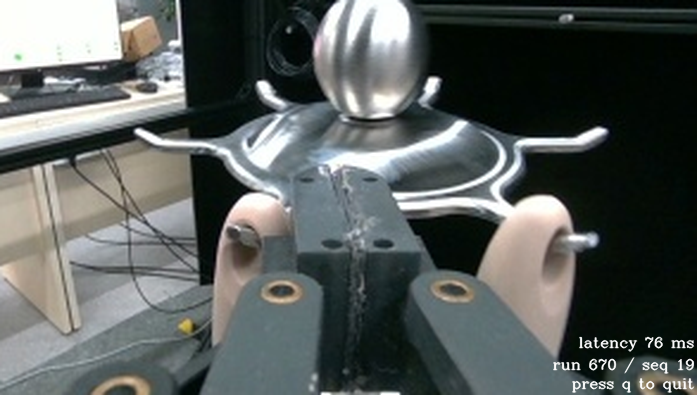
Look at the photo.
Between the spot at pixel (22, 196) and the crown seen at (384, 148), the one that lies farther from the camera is the spot at pixel (22, 196).
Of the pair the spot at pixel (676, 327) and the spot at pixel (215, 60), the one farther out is the spot at pixel (215, 60).
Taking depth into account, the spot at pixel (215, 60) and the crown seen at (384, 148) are 125 cm apart.
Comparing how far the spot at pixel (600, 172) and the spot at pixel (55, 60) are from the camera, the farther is the spot at pixel (55, 60).
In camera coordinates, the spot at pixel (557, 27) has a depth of 102 cm.
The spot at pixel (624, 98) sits 100 cm from the camera.
